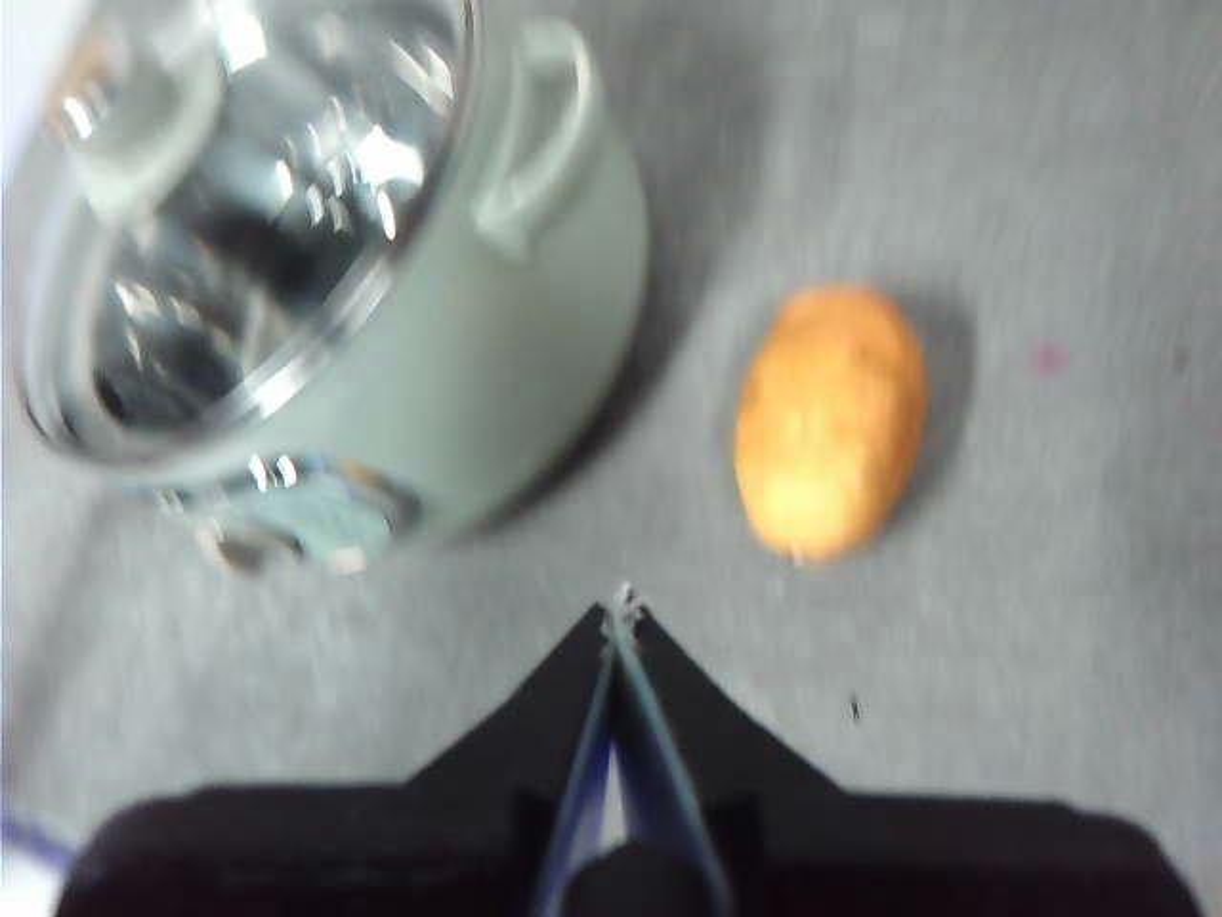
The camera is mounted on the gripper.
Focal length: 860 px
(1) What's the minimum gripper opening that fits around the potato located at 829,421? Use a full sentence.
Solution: Edge to edge, the potato located at 829,421 spans 5.9 centimeters.
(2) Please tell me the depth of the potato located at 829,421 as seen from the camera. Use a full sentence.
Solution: The distance between the lens and the potato located at 829,421 is 26.1 centimeters.
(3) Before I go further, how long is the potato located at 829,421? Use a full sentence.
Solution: The physical length of the potato located at 829,421 comes to roughly 9.4 centimeters.
